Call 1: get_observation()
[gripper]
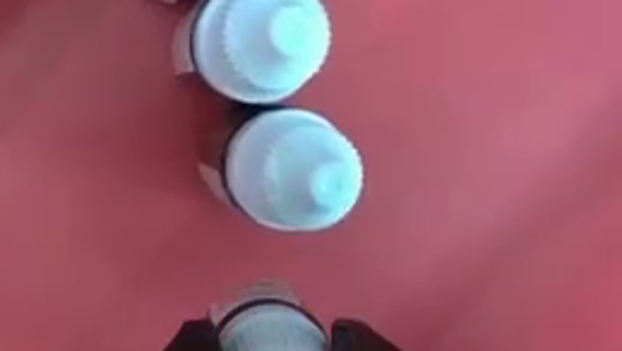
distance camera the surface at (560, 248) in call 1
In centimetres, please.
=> 17.1
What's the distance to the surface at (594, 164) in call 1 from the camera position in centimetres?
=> 17.1
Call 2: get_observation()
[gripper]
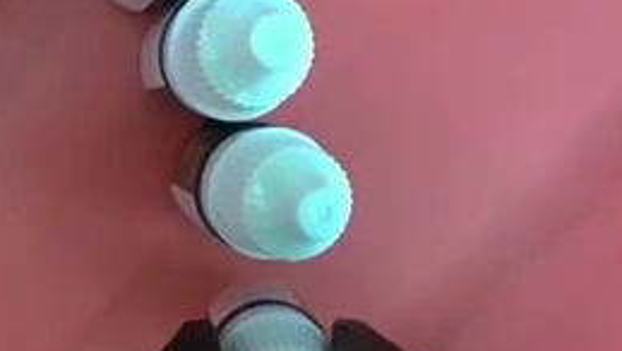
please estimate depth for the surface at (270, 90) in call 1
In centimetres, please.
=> 10.4
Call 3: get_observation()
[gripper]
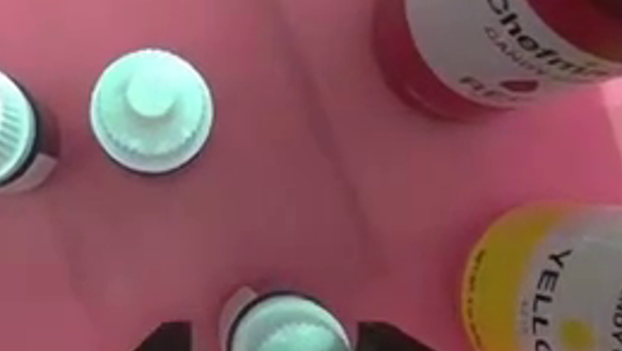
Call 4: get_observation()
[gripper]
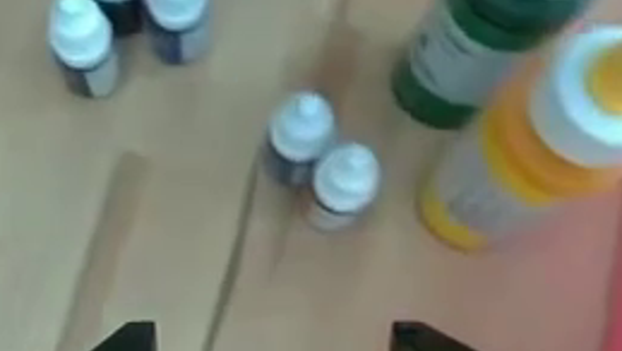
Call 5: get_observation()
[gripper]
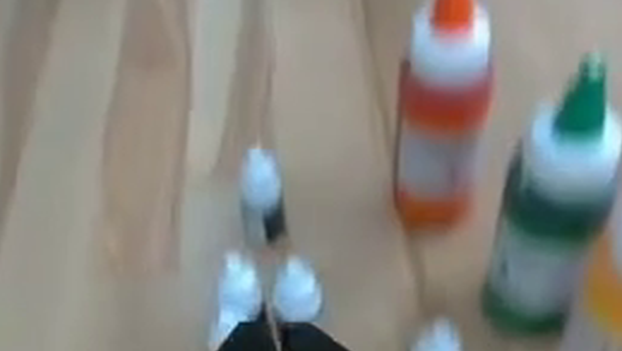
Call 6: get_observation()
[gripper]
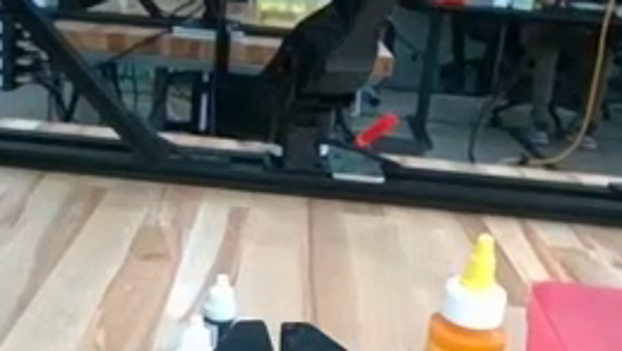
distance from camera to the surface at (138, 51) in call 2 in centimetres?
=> 13.0
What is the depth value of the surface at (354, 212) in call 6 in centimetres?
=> 73.4
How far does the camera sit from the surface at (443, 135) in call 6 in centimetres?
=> 412.5
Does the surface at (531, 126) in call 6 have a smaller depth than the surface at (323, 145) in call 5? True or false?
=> false
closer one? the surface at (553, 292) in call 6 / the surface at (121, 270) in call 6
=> surface at (553, 292) in call 6
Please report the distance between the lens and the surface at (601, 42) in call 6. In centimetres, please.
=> 420.9
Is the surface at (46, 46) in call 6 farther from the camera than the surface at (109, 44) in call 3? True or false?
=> true
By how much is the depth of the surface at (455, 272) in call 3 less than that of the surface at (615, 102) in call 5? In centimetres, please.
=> 24.0
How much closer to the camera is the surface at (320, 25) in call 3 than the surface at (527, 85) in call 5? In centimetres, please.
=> 25.4
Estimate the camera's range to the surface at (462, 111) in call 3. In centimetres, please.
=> 14.4
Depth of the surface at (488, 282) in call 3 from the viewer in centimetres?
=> 14.0
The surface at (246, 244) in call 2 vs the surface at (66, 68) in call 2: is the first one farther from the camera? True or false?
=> false
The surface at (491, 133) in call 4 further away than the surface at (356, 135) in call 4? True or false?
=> false
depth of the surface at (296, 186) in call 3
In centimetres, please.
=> 15.0
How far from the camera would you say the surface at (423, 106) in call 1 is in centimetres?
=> 15.8
